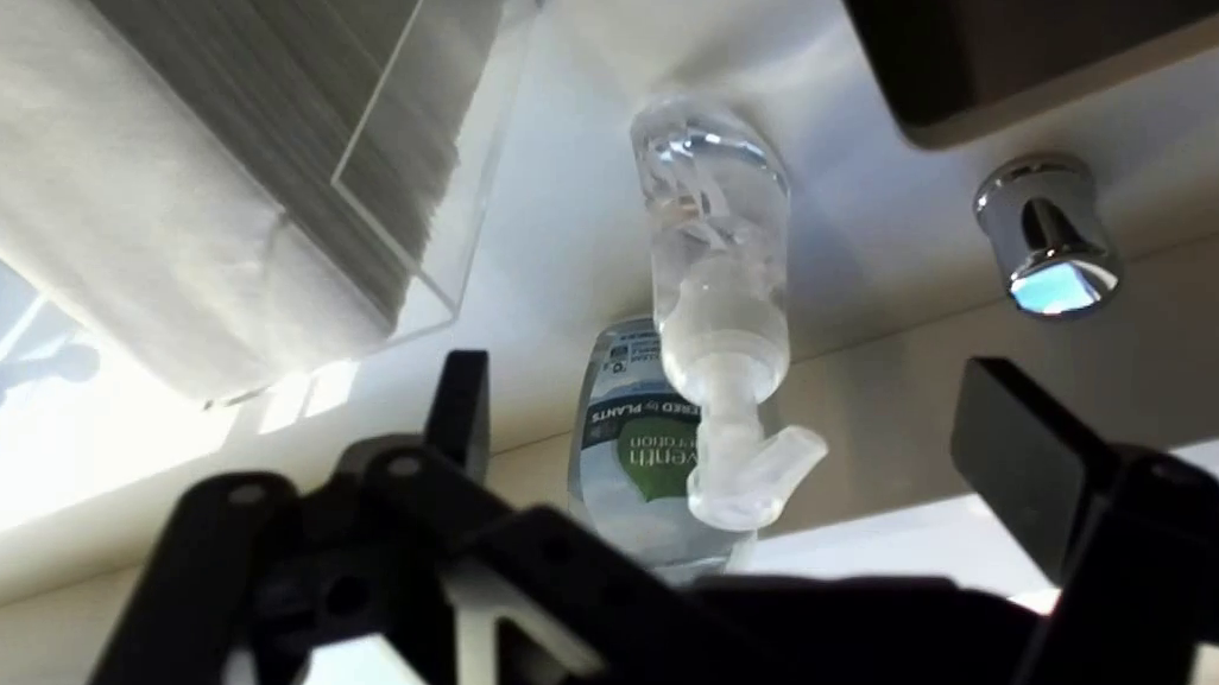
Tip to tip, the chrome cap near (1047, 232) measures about 6.9 cm.
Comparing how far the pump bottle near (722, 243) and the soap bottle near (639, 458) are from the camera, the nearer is the pump bottle.
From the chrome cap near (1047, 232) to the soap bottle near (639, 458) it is 18.9 cm.
